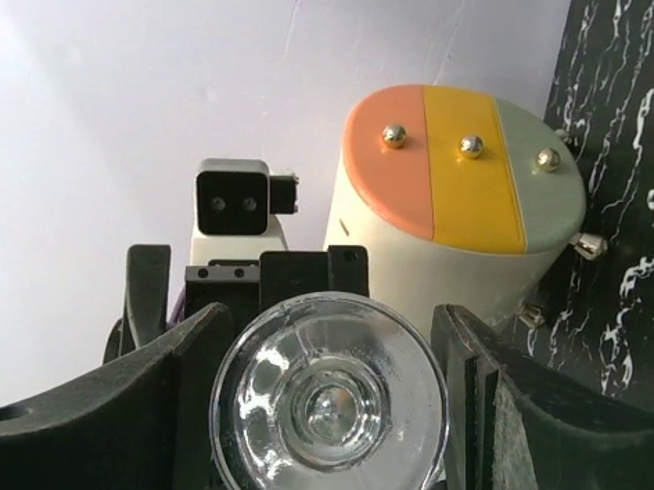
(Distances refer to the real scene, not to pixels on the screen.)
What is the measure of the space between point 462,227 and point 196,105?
0.388 metres

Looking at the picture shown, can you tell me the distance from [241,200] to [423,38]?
0.448 metres

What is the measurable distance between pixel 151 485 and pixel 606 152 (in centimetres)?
53.7

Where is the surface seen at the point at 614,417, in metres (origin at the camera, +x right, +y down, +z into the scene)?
(0.037, 0.022, 0.068)

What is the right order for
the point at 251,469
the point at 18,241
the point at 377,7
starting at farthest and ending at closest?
the point at 18,241
the point at 377,7
the point at 251,469

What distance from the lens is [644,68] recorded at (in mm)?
470

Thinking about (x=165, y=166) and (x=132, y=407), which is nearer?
(x=132, y=407)

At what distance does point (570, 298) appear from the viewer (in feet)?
1.773

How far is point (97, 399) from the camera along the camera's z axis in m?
0.080

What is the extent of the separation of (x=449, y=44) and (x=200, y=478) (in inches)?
25.96

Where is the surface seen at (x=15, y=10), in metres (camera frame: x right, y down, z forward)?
(-0.356, -0.269, 0.647)

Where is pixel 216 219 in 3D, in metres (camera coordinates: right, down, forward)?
(-0.065, -0.015, 0.328)

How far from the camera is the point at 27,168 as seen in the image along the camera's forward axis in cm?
69.0

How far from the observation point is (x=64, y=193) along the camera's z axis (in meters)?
0.699

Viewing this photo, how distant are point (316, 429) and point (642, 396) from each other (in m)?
0.390

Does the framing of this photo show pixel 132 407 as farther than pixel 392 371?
No

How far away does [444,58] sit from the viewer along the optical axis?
26.63 inches

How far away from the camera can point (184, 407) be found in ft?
0.328

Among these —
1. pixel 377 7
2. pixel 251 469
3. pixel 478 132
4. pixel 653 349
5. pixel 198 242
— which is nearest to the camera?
pixel 251 469

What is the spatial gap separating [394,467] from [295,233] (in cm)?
60.7

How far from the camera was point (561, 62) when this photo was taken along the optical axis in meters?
0.636

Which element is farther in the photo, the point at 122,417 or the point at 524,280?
the point at 524,280

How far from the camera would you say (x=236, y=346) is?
0.128m
